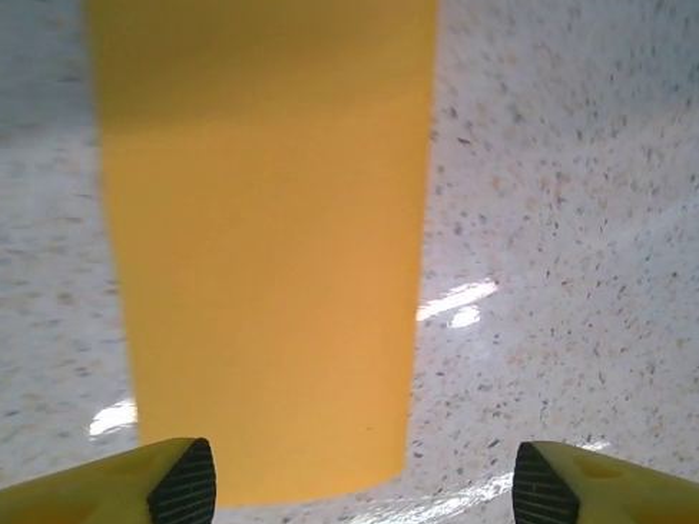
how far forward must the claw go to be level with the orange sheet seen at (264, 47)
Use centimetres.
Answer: About 10.3 cm
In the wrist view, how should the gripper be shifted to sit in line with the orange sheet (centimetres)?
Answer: 2.9 cm to the left, 5.5 cm up
